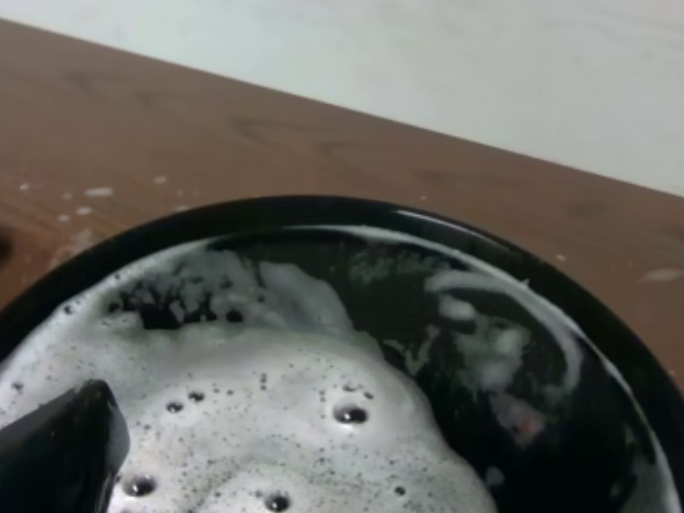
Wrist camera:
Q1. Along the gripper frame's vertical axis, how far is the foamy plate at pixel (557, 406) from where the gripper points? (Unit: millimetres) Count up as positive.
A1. -164

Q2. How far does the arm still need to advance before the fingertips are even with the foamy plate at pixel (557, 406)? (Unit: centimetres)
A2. 17.6

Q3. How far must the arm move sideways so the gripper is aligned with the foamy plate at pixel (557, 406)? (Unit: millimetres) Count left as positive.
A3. -89

